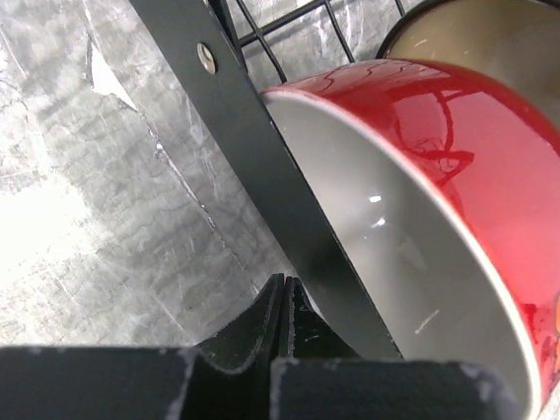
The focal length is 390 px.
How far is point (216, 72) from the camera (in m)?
0.103
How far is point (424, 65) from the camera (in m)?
0.092
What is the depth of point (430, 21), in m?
0.127
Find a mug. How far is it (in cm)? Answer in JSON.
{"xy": [452, 192], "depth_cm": 6.5}
